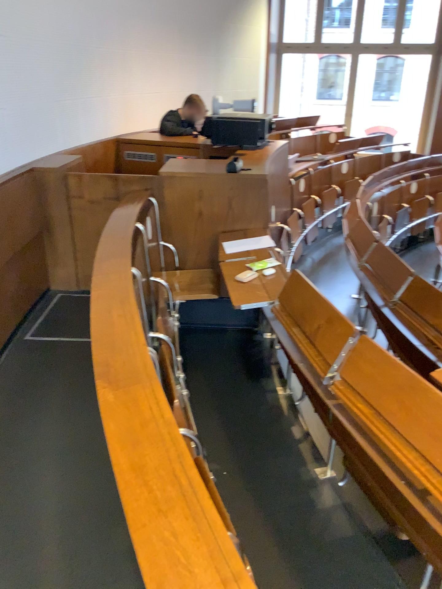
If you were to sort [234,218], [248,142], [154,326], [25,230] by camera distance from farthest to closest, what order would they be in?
[248,142], [234,218], [25,230], [154,326]

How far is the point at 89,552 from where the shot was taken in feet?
5.33

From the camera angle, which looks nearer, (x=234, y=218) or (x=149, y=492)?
(x=149, y=492)

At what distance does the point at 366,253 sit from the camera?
3.39 metres

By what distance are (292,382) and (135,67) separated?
3.65 m

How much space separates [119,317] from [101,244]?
0.72m

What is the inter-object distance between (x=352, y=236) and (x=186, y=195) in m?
1.27

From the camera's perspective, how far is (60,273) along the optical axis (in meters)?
3.51

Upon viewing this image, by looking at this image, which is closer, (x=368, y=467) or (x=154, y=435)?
(x=154, y=435)

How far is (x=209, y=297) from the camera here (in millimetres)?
3258

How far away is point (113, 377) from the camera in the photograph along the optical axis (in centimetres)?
124

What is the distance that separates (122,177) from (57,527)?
2.24 m

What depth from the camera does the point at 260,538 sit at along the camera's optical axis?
1938 millimetres

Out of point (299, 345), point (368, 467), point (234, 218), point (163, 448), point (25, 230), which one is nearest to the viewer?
point (163, 448)

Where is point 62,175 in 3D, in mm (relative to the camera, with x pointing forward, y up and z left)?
(3311, 770, 1073)

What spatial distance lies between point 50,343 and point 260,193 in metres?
1.61

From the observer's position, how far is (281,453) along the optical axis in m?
2.39

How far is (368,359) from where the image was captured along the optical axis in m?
1.55

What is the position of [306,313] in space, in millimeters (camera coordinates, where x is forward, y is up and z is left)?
(1956, -100, -346)

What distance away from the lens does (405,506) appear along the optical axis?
62.9 inches

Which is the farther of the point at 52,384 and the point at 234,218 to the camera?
the point at 234,218

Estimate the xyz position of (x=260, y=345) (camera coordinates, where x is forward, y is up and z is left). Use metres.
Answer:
(3.30, -0.39, -0.27)

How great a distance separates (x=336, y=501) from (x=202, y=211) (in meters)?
1.95
